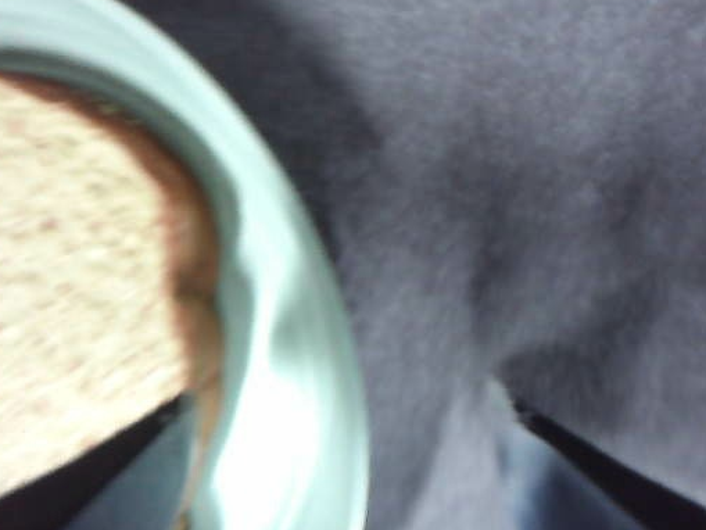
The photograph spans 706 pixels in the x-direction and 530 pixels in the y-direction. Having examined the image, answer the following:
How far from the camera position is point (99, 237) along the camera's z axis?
0.460 ft

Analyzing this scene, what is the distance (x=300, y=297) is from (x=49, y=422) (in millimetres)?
71

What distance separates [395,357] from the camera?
14.2cm

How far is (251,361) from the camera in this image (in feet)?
0.50

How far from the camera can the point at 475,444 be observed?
0.14 m

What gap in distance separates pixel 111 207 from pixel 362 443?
0.07 m

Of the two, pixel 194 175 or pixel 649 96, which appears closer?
pixel 649 96

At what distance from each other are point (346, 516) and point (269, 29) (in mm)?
109

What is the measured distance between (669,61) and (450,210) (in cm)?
4.7

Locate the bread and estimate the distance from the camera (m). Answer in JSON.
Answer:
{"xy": [17, 276], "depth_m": 0.148}

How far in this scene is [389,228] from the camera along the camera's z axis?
5.40 inches

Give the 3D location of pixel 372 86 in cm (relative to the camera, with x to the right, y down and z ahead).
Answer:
(0.4, -3.7, 13.3)

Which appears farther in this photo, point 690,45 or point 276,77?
point 276,77

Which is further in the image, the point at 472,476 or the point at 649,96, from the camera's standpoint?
the point at 472,476

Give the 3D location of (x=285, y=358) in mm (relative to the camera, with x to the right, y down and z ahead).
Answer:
(-16, 23, 149)

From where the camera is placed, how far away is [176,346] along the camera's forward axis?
0.459ft

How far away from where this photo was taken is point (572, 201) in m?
0.12

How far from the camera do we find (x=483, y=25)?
0.12 metres
